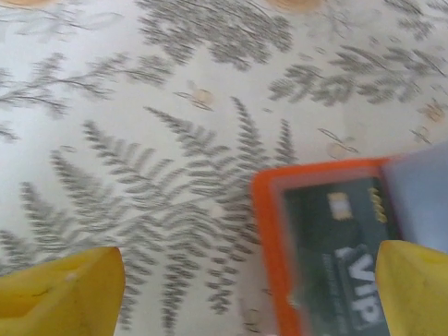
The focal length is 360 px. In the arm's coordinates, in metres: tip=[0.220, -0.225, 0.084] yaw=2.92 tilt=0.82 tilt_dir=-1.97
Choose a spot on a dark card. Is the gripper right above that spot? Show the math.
Dark card: pixel (342, 248)
Where the gripper would land: (221, 262)
Offset right in the picture ≈ 0.048 m
Offset up in the picture ≈ 0.005 m
Picture right, in the arm's axes = (cos(yaw), sin(yaw)) = (cos(2.92), sin(2.92)) = (-0.976, 0.220)
Picture up, in the arm's axes = (-sin(yaw), cos(yaw)) = (-0.220, -0.976)
Move = offset right × picture right + offset up × picture up = 0.048 × (-0.976, 0.220) + 0.005 × (-0.220, -0.976) = (-0.048, 0.006) m
Goal = tip + move = (0.220, -0.225) + (-0.048, 0.006) = (0.172, -0.219) m
Distance to move = √((-0.048)² + 0.006²) = 0.048 m
Lined up (within 0.02 m)? 0.048 ≥ 0.02, so no
